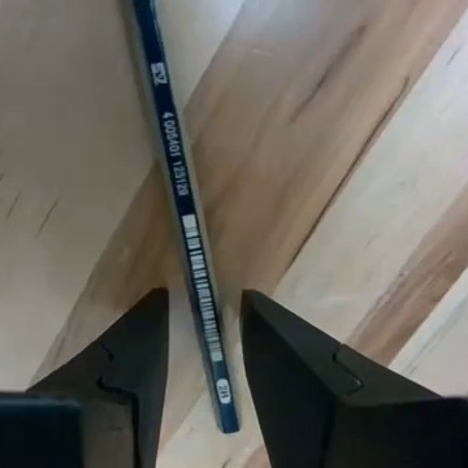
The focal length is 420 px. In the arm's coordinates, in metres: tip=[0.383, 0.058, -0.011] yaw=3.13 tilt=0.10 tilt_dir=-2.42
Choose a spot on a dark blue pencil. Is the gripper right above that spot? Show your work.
Dark blue pencil: at (186, 221)
Spot straight below the gripper: (212, 311)
Offset right in the picture ≈ -0.007 m
Offset up in the picture ≈ 0.024 m
Picture right, in the arm's axes = (cos(yaw), sin(yaw)) = (cos(3.13), sin(3.13)) = (-1.000, 0.012)
Picture up, in the arm's axes = (-sin(yaw), cos(yaw)) = (-0.012, -1.000)
Move = offset right × picture right + offset up × picture up = -0.007 × (-1.000, 0.012) + 0.024 × (-0.012, -1.000) = (0.007, -0.024) m
New position = tip + move = (0.383, 0.058) + (0.007, -0.024) = (0.390, 0.034) m
Length of the move = √(0.007² + (-0.024)²) = 0.025 m
Lined up (within 0.02 m)? 0.025 ≥ 0.02, so no
